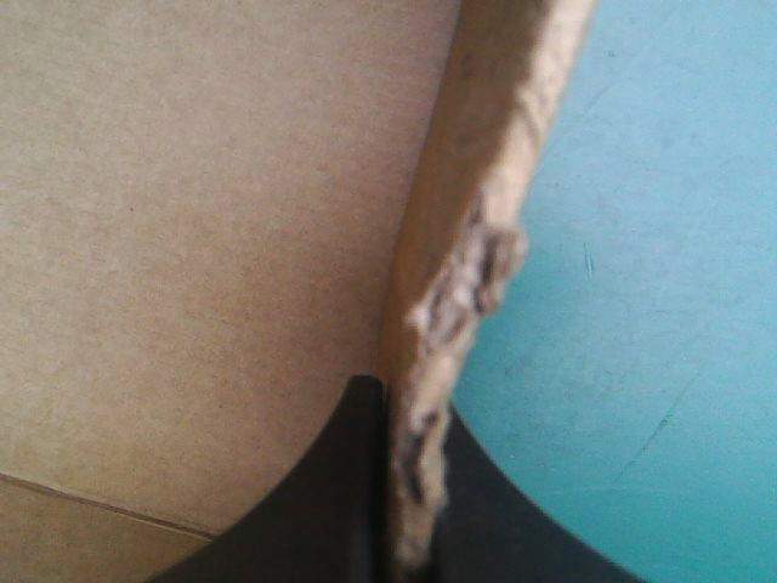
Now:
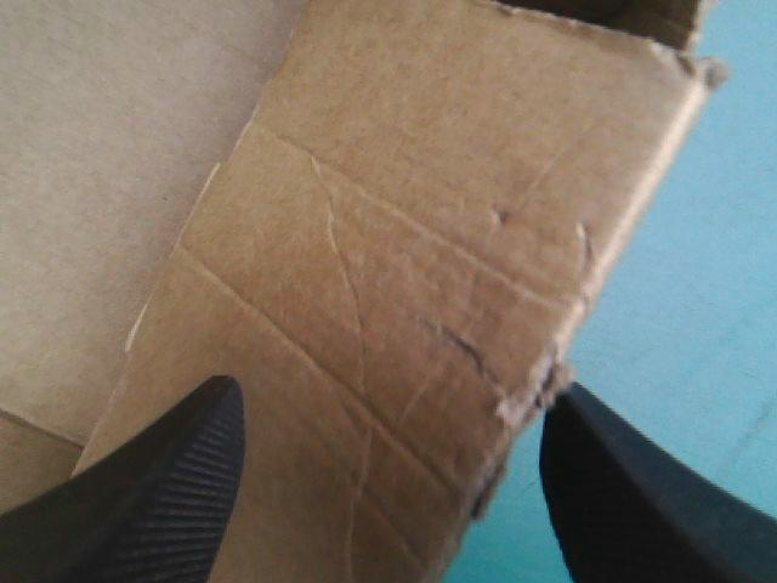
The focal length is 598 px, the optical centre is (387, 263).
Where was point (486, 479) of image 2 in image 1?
moved
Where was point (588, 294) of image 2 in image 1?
moved
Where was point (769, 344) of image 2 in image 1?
out of view
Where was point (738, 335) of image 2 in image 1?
out of view
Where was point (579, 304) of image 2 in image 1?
moved
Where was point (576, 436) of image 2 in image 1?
on the gripper
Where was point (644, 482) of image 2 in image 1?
on the gripper
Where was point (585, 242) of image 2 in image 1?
moved
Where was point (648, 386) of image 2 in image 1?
out of view
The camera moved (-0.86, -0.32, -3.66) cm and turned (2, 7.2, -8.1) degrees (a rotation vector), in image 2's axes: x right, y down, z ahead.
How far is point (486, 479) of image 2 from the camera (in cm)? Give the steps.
Match in image 1: it moved, so can't triangulate
Estimated depth ≈ 10.2 cm
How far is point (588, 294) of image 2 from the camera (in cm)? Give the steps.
Match in image 1: it moved, so can't triangulate
Estimated depth ≈ 9.9 cm
